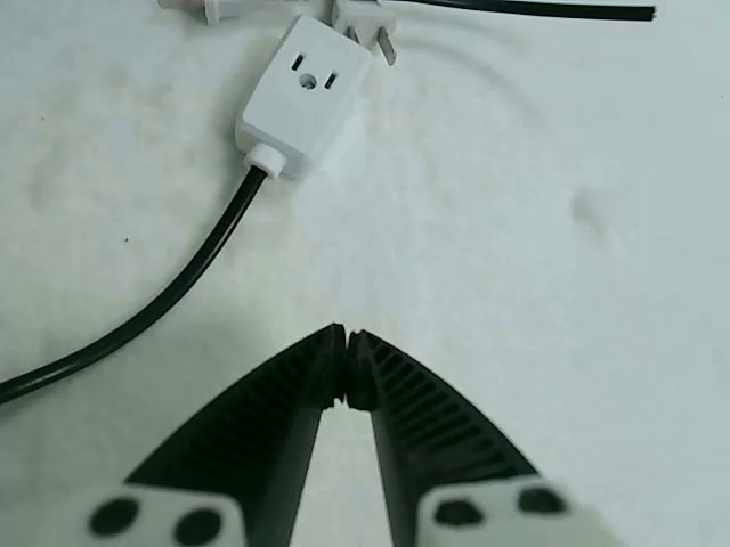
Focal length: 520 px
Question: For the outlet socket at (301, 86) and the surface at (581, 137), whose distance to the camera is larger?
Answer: surface at (581, 137)

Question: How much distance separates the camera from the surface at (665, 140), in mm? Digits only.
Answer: 230

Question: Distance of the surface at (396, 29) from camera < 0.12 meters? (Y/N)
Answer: N

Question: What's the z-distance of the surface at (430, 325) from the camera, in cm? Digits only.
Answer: 17.5

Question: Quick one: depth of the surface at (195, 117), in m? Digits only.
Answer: 0.171

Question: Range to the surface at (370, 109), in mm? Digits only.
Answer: 191

